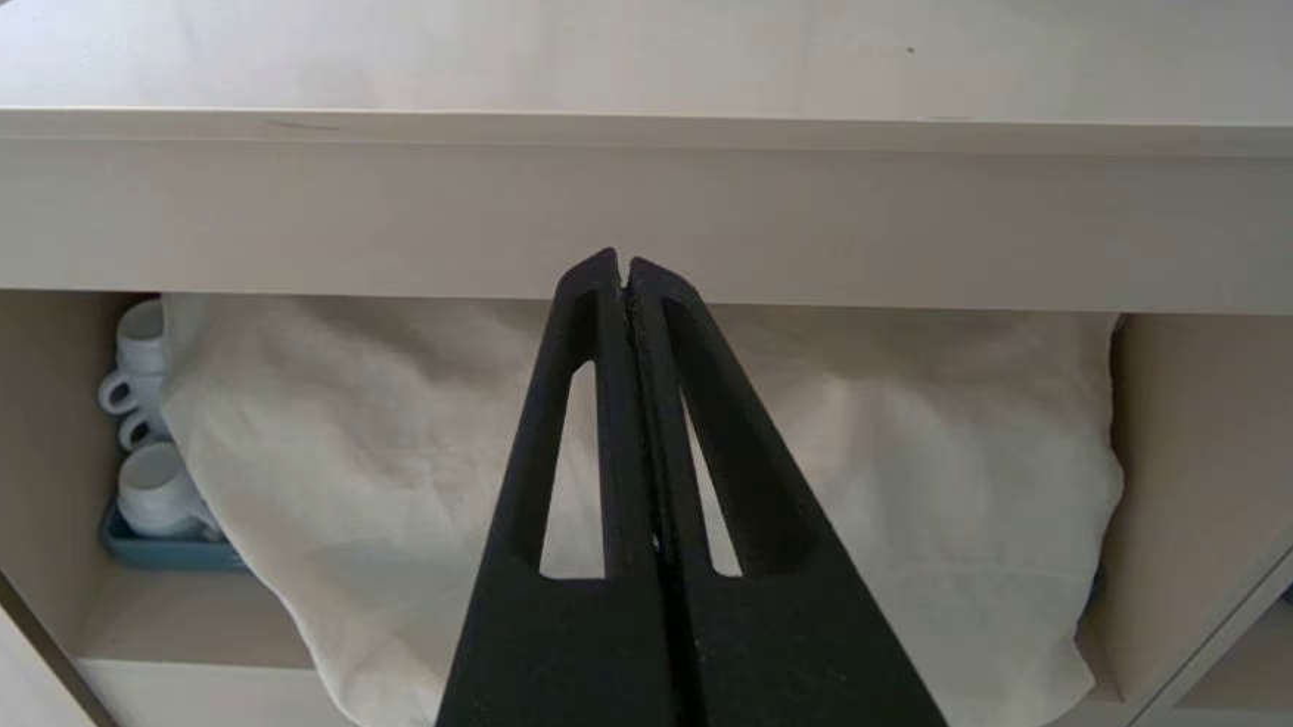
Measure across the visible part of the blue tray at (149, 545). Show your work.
True span ≈ 10.9 cm
Endpoints: (101, 529), (228, 572)
Span in the image = √((228 - 101)² + (572 - 529)²) = 134 px
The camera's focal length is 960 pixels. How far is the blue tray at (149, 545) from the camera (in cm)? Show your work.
Depth = focal length × true span / span in the image = 960 × 10.9 / 134 = 78.1 cm
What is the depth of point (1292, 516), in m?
0.54
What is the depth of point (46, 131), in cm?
40.3
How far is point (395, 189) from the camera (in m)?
0.41
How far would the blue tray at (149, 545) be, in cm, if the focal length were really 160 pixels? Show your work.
Depth = focal length × true span / span in the image = 160 × 10.9 / 134 = 13.0 cm
